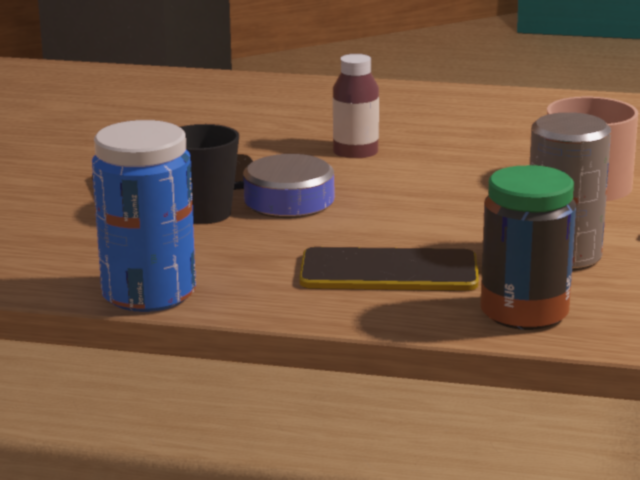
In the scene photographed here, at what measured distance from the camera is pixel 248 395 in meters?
2.430

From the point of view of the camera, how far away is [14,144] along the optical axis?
1592 millimetres

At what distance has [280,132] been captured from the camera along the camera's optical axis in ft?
5.312

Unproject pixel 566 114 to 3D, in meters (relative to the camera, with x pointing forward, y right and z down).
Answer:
(1.289, 0.209, -0.107)

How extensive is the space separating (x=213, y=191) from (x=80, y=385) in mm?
1164

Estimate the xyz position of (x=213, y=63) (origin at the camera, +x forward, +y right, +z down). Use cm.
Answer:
(373.1, -26.2, -43.4)

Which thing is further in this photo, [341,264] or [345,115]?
[345,115]

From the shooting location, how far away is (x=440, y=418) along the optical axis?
235.8 centimetres

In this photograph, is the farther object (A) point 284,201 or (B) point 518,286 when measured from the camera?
(A) point 284,201

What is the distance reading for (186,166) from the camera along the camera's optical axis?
1197 millimetres

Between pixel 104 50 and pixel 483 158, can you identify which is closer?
pixel 483 158

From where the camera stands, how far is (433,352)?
116.4 cm

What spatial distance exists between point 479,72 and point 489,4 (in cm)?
55.5

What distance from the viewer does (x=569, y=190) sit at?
115.4 centimetres

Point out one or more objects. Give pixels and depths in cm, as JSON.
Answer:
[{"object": "bottle", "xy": [355, 109], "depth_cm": 152.3}, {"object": "jar", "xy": [144, 215], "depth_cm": 118.4}]

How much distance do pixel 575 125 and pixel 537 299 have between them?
174 millimetres

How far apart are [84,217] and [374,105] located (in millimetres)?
321

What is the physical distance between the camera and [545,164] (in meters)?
1.257
